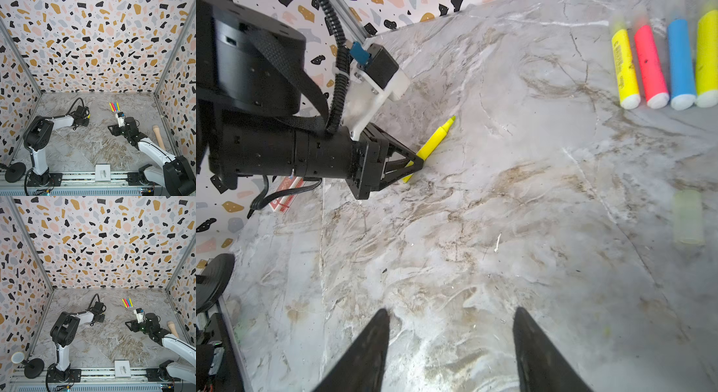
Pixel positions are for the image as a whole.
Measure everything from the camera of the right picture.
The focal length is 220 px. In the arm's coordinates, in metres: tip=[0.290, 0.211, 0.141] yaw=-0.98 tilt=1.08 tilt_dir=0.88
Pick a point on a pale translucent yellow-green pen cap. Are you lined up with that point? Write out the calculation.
Pale translucent yellow-green pen cap: pixel (688, 217)
Going straight down, the gripper lands at: (516, 327)
Offset right in the picture ~ 0.141 m
Offset up in the picture ~ 0.066 m
Picture right, in the arm's axes = (cos(yaw), sin(yaw)) = (cos(-0.98), sin(-0.98)) = (0.557, -0.830)
Picture up, in the arm's axes = (-sin(yaw), cos(yaw)) = (0.830, 0.557)
Move = offset right * picture right + offset up * picture up = 0.141 * (0.557, -0.830) + 0.066 * (0.830, 0.557) = (0.133, -0.080) m
New position = tip + move = (0.290, 0.211) + (0.133, -0.080) = (0.423, 0.131) m
Length of the move = sqrt(0.133**2 + (-0.080)**2) = 0.155 m
Lined up (within 0.02 m)? 0.155 >= 0.02, so no
